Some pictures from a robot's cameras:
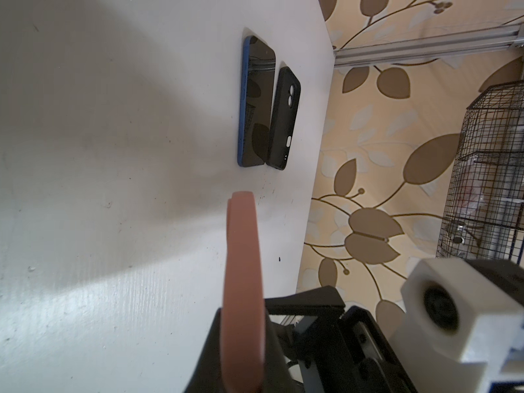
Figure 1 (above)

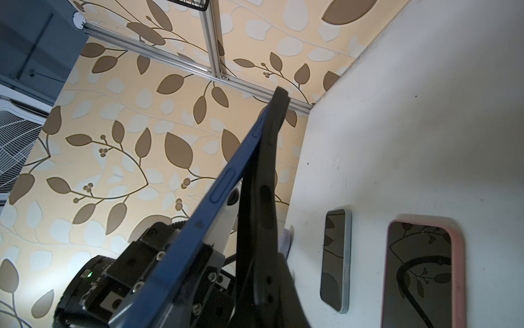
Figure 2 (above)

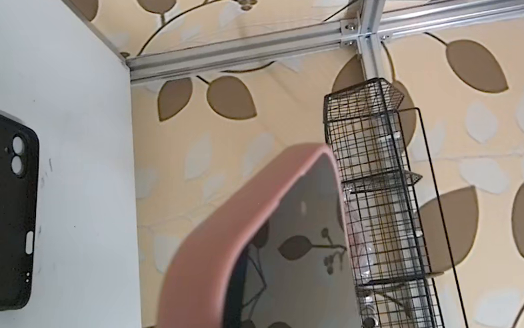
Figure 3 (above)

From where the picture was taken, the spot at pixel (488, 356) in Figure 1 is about 9.6 cm away.
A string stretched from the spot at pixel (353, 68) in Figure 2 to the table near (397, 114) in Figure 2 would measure 25.5 cm.
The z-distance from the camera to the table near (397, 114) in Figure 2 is 28.1 cm.
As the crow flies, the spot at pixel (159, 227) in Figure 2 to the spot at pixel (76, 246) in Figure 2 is 75.8 cm.
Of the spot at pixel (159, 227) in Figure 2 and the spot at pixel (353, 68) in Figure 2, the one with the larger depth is the spot at pixel (353, 68) in Figure 2.
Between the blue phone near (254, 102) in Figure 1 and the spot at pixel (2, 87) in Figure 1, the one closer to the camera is the spot at pixel (2, 87) in Figure 1.
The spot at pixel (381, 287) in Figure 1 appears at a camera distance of 65.3 cm.
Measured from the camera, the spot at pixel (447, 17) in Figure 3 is 74.1 cm away.
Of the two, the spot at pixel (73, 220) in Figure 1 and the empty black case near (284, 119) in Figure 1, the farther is the empty black case near (284, 119) in Figure 1.
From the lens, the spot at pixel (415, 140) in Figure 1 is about 62.5 cm away.
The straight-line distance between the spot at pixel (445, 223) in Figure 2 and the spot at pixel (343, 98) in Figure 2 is 37.8 cm.
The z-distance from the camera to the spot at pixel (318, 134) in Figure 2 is 59.6 cm.
